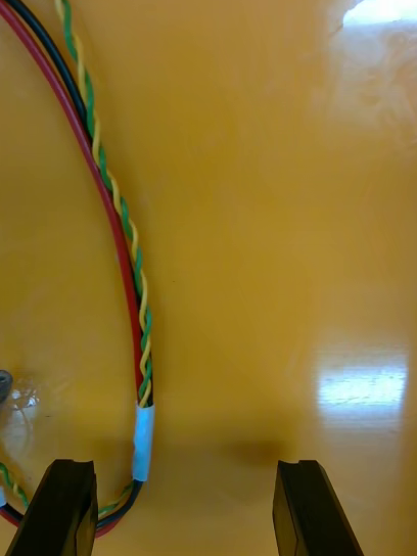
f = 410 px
Q1. which one closer to camera, pixel column 369, row 54 or pixel column 148, row 443?
[A] pixel column 148, row 443
[B] pixel column 369, row 54
A1. B

Q2. which one closer to camera, pixel column 292, row 18 or pixel column 128, row 349?
[A] pixel column 292, row 18
[B] pixel column 128, row 349
A2. A

Q3. Camera distance of pixel column 312, row 533?
[A] 18.7 cm
[B] 8.5 cm
A3. B

Q4. How far away from the viewer does pixel column 226, row 96 sit?
[A] 7.5 cm
[B] 1.0 cm
[C] 1.9 cm
[D] 3.8 cm
A4. A

Q5. Please verify whether the lens is less than 20 cm from pixel column 70, row 291.
[A] No
[B] Yes
A5. B

Q6. What distance is there between pixel column 292, row 18 and pixel column 226, row 96 (centimetres)?
A6. 1.7 cm

